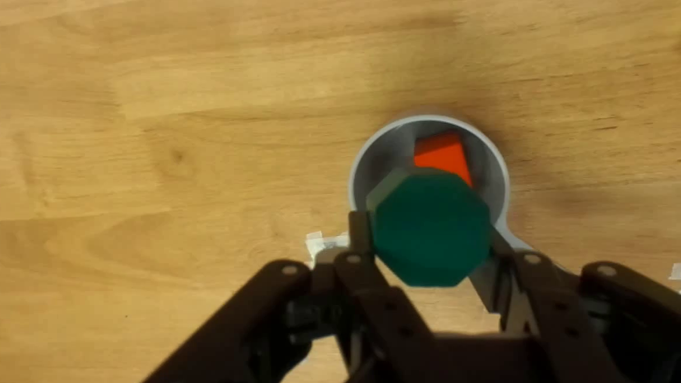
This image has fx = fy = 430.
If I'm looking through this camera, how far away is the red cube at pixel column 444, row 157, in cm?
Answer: Roughly 24.6 cm.
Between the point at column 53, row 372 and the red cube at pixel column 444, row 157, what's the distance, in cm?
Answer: I'd say 47.2 cm.
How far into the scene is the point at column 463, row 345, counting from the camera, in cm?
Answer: It's 9.3 cm away.
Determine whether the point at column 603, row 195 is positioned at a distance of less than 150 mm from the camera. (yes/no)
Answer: No.
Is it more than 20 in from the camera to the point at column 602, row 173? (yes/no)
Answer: No.
